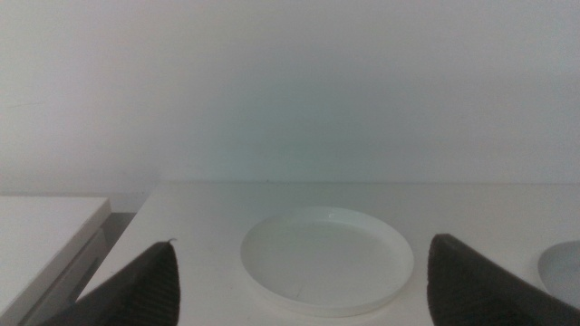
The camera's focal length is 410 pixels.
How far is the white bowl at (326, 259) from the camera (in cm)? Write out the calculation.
True size ≈ 18.0 cm
Edge pixels: (242, 262), (413, 262)
Size in pixels = 413 - 242 = 171 px
Depth = focal length × true size / size in pixels = 410 × 18.0 / 171 = 43.2 cm
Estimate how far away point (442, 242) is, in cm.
11.0
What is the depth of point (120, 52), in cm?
58.2
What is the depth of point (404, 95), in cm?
60.6
